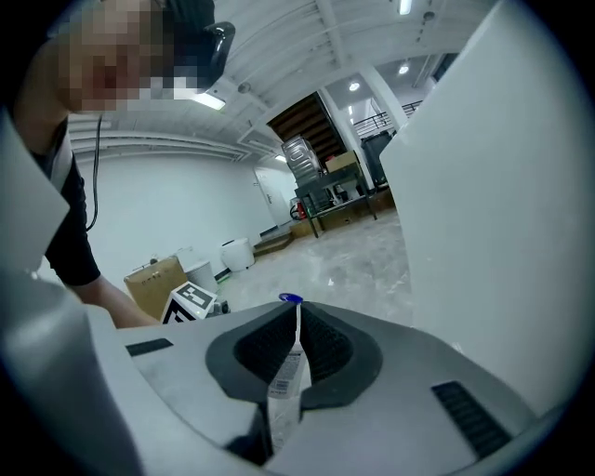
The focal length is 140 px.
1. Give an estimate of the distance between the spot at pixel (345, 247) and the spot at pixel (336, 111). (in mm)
Close to 2629 mm.
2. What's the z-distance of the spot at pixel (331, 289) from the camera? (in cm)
Somewhere near 83.8 cm.
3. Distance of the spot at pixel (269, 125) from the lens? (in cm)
Its depth is about 284.8 cm.
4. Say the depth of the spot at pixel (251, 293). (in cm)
About 125.7 cm from the camera.
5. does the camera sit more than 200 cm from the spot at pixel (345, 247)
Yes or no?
No.
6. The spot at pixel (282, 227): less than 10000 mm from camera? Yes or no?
Yes.
